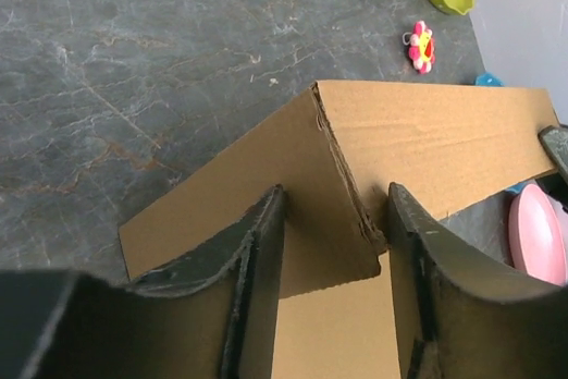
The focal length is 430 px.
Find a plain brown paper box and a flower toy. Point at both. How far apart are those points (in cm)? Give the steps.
Plain brown paper box: at (457, 144), depth ≈ 19.4 cm
Flower toy: at (420, 40), depth ≈ 54.4 cm
Difference in the image plane ≈ 13.8 cm
Depth difference = 54.4 - 19.4 = 35.0 cm
Total distance = sqrt(difference in the image plane^2 + depth difference^2) = sqrt(13.8^2 + 35.0^2) = 37.6 cm
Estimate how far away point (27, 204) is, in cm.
22.1
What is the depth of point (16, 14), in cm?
23.7
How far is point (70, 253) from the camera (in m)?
0.23
